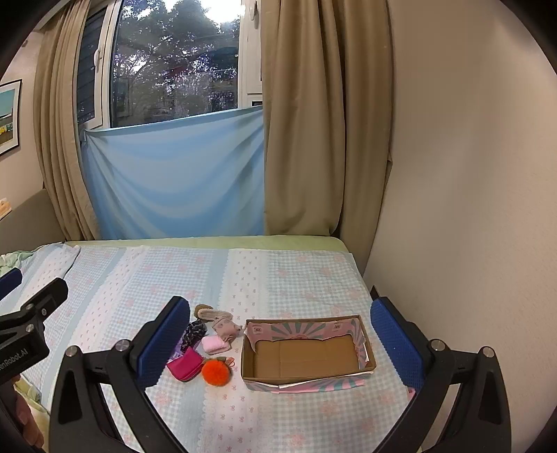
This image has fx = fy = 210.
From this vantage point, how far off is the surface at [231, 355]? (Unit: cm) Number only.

53.7

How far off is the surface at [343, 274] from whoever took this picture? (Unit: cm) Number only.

83.3

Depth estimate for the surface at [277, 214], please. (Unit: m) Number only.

1.033

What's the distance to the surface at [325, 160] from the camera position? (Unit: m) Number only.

0.840

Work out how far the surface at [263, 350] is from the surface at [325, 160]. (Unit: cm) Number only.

74.4

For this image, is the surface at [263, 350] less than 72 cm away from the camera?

Yep.

